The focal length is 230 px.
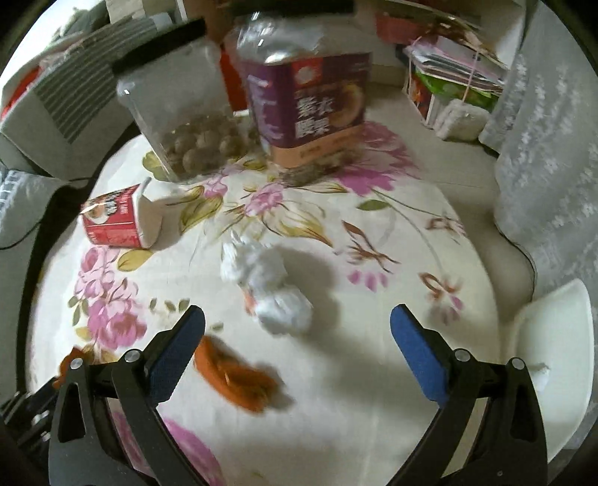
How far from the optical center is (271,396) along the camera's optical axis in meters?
0.126

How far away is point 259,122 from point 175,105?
80 millimetres

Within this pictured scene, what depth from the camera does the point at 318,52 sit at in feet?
0.355

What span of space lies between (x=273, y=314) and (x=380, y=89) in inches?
40.92

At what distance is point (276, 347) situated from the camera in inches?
5.61

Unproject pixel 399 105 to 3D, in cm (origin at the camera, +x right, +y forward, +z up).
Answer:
(39.2, 72.2, 54.4)

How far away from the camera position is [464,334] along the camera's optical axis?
0.429 feet

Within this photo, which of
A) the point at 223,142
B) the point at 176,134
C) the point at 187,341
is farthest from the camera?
the point at 223,142

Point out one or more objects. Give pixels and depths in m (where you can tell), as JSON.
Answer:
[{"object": "purple-labelled jar", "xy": [307, 104], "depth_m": 0.138}, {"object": "flat orange peel", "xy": [235, 374], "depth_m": 0.120}, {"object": "white container", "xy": [552, 336]}, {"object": "red carton", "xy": [115, 221], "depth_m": 0.159}]

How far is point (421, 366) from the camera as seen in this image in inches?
2.85

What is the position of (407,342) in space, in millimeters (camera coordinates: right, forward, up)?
(47, 86, -43)

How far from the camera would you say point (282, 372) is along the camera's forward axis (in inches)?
5.29

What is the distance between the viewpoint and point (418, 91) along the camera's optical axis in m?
0.639

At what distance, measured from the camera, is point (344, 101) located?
0.150m

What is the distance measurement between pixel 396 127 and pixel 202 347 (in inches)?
31.28

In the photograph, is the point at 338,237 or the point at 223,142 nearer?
the point at 338,237

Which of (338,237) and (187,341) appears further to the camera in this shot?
(338,237)

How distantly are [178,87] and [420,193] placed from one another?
23.4cm
